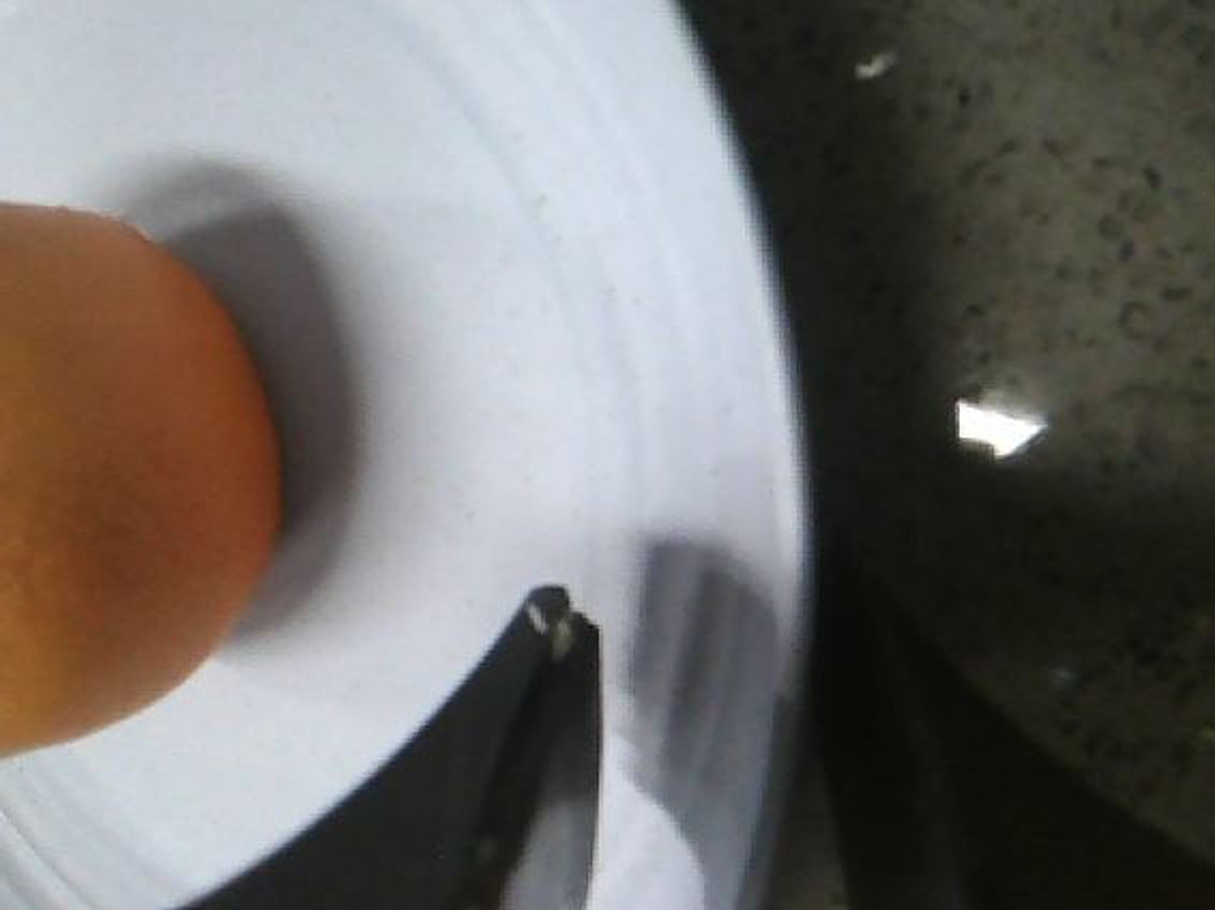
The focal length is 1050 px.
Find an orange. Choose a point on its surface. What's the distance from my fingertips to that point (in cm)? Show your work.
Where the fingertips would meet: pixel (707, 660), depth ~ 11.7 cm
Orange: pixel (140, 464), depth ~ 12.5 cm
Forward = object depth - fingertip depth = 12.5 - 11.7 = 0.8 cm
Right of the fingertips ~ -6.6 cm
Down from the fingertips ~ -2.1 cm
Total distance = sqrt(forward**2 + right**2 + down**2) = sqrt(0.8**2 + (-6.6)**2 + (-2.1)**2) = 7.0 cm
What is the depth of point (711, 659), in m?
0.122
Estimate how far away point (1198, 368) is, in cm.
10.8
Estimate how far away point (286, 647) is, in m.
0.163
